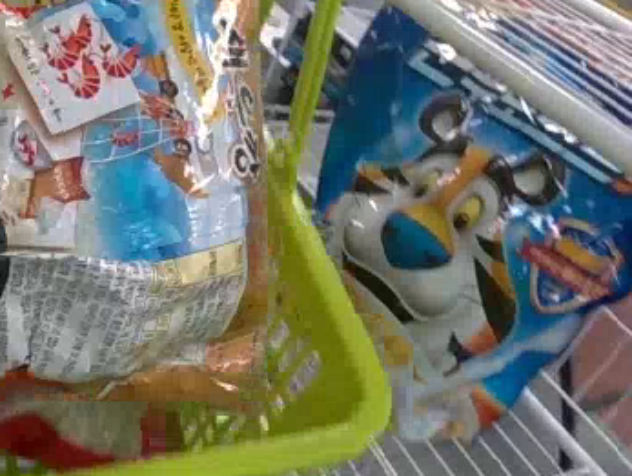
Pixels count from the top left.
depth to the point at column 550, row 170: 456mm
camera depth of the point at column 397, row 345: 497mm
distance from camera to the point at column 514, row 374: 489mm
distance from camera to the point at column 492, row 62: 313mm
the point at column 631, row 10 distance from lens: 1746mm
true distance the point at column 465, row 400 to the point at column 492, row 62: 269mm
